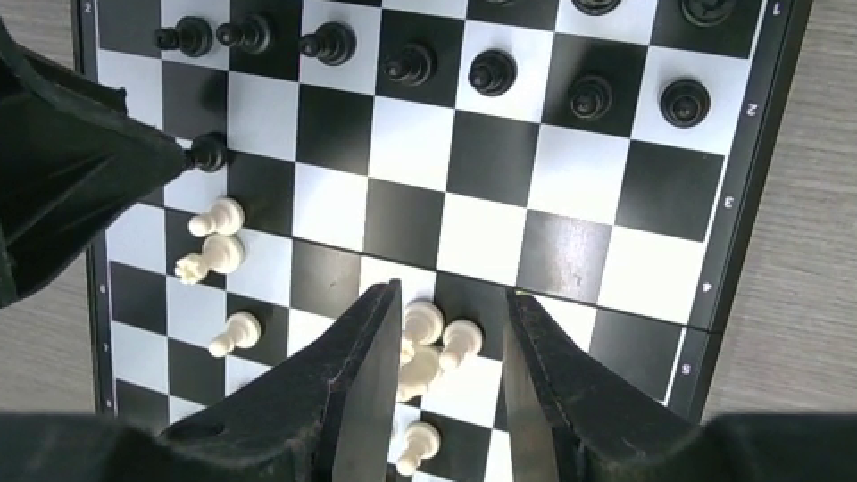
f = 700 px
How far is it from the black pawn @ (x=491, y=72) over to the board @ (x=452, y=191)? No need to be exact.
50 millimetres
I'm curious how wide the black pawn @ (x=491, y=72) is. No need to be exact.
16 millimetres
